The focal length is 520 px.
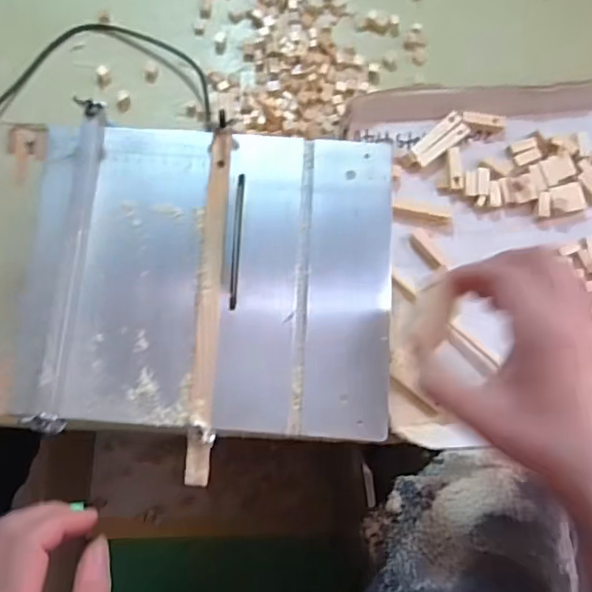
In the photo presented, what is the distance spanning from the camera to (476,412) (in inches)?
11.96

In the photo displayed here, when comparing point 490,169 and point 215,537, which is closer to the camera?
point 490,169

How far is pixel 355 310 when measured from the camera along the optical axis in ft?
1.25

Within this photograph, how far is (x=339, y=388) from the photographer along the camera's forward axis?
1.200ft

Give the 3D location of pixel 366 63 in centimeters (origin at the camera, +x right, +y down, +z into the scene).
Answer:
(6.3, -22.1, 54.8)

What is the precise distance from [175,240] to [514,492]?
11.47 inches

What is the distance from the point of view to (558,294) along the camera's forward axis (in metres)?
0.32

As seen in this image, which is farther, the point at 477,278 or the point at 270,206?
the point at 270,206

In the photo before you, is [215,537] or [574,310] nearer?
[574,310]

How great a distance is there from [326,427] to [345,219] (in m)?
0.16

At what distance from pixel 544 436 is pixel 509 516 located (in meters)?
0.09

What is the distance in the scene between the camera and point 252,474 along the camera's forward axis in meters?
0.70

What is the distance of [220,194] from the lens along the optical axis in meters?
0.40

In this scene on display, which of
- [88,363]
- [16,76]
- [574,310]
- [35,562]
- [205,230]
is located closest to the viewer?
[35,562]

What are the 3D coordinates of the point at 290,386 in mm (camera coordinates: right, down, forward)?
(-5, 65, 363)

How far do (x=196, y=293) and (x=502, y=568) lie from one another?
0.27 m

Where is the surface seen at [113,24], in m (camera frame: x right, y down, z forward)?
(-0.186, -0.268, 0.538)

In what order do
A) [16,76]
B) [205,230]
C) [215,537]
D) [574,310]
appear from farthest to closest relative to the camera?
[215,537], [16,76], [205,230], [574,310]

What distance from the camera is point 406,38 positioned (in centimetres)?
56.3

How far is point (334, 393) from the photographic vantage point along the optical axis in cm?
36.5

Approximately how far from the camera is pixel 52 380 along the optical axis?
33.2 centimetres

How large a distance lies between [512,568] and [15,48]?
0.62 metres

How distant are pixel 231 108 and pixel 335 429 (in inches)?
12.87
